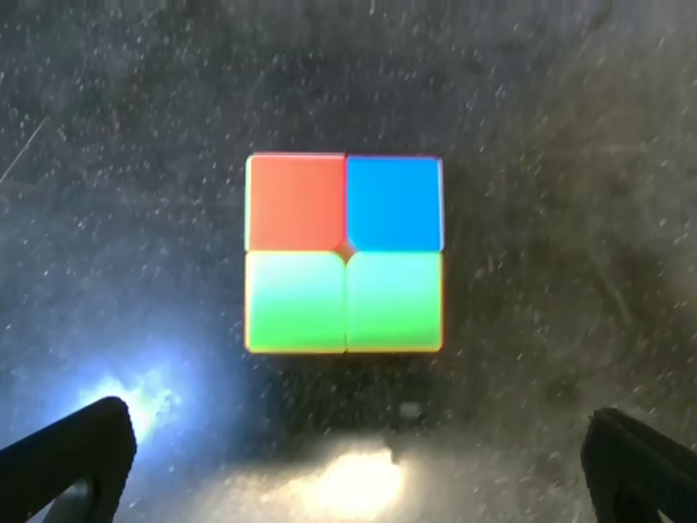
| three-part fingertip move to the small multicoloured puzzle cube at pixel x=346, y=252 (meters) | 0.00 to the left, then 0.02 up, then 0.03 forward |
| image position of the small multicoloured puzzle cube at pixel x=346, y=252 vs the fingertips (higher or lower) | higher |
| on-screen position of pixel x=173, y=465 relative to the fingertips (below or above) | below |
